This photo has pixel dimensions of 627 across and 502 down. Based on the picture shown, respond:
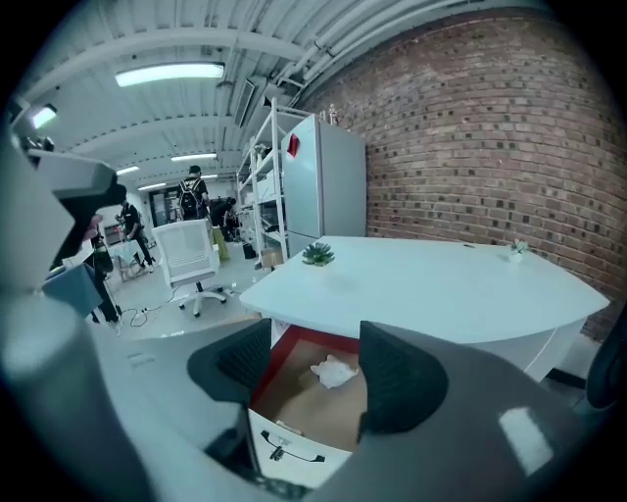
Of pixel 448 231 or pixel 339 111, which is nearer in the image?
pixel 448 231

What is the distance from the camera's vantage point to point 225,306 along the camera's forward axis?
1.219 m

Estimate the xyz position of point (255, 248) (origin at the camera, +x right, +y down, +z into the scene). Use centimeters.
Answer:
(-105.9, 1.2, 238.9)

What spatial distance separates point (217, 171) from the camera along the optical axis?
149.30 inches

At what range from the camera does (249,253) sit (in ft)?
8.042

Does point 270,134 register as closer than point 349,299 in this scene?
No

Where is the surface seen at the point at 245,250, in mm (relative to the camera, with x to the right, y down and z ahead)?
(-1266, 47, 2432)

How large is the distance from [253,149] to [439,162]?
2079 mm

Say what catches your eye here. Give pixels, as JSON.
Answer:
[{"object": "drawer", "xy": [293, 446]}]

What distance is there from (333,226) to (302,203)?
11.06 inches

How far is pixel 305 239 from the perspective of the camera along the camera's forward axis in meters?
1.091

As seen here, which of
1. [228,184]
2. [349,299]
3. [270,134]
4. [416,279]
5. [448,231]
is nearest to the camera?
[349,299]

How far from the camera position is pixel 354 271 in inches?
13.86

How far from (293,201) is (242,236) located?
267.3 cm

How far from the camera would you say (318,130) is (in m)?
0.771

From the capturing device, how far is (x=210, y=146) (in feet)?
9.548

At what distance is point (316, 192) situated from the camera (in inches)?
34.52

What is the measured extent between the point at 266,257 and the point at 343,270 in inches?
57.49
